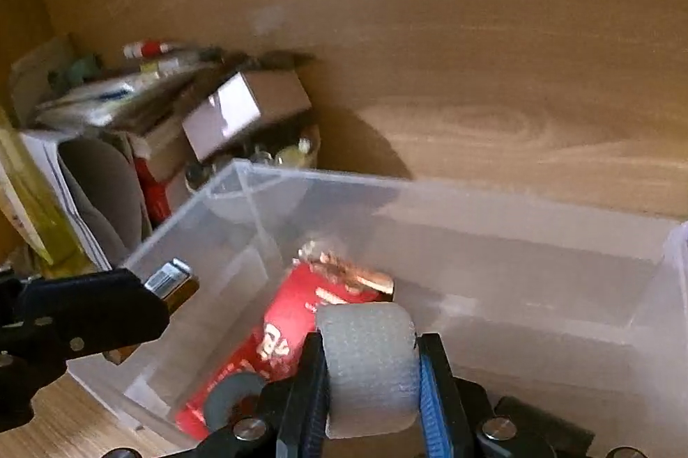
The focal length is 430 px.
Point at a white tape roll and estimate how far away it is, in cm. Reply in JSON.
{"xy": [369, 344], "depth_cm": 11.3}
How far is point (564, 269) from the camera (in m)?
0.207
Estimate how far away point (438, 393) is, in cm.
8.8
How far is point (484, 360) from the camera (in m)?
0.215
